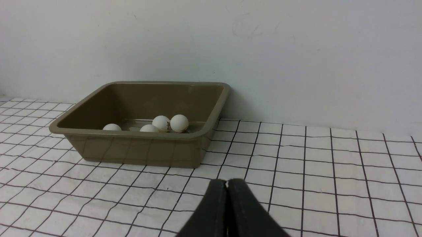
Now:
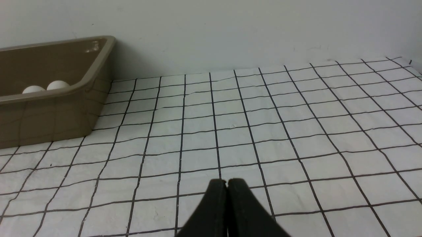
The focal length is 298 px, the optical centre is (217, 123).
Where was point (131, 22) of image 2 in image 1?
[245, 75]
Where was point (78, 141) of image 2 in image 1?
[189, 172]
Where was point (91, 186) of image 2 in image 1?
hidden
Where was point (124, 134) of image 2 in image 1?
[224, 174]
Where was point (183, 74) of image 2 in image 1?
[280, 123]
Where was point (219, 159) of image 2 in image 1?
[302, 221]
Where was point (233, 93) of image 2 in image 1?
[326, 154]
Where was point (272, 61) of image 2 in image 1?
[370, 126]
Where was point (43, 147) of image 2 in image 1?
[162, 171]
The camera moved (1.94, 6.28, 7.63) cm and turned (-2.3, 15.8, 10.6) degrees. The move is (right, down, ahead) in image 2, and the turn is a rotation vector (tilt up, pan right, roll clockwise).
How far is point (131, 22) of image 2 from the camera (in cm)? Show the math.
Match in image 1: (245, 75)
Lens distortion: small
Corrected for the turn = (245, 75) rotated by (2.3, -15.8, -10.6) degrees = (152, 65)
Disparity in y = 65 - 22 = 43 px
Pixels from centre = 65 - 123 = -58 px
Depth = (focal length * move down - pixels from centre * move ahead) / disparity = (298 * 6.28 - (-58) * 7.63) / 43 = (1871.44 - (-442.54)) / 43 = 2313.98 / 43 = 53.8 cm
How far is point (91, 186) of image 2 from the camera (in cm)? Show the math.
Match in image 1: hidden, so can't triangulate
Depth by eye: about 35.2 cm
